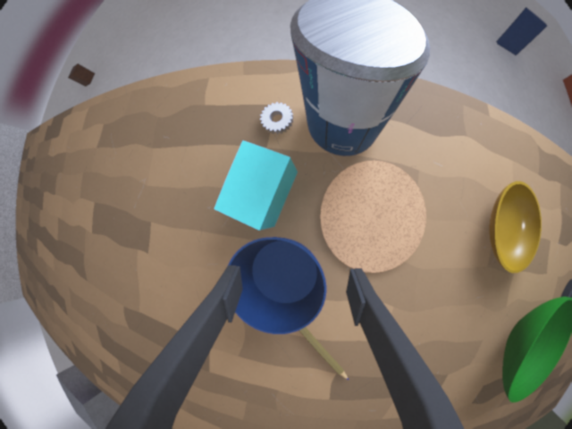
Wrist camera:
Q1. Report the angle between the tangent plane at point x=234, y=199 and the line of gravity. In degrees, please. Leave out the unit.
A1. 90

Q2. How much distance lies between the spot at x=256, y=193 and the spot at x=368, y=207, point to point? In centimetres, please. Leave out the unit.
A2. 9.7

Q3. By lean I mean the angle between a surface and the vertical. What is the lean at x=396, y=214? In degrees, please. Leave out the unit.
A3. 90

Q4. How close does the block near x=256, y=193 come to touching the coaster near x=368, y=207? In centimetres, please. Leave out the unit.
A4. 3.0

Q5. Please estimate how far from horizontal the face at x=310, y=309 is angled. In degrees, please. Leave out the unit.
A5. 83

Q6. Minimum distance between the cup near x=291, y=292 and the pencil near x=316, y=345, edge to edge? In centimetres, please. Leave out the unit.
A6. 1.5

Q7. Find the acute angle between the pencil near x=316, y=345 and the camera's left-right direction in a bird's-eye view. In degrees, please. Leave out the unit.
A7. 52

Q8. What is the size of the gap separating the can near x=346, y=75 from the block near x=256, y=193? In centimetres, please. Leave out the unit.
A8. 3.0

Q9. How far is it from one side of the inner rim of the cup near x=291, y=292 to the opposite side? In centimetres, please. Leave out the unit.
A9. 6.9

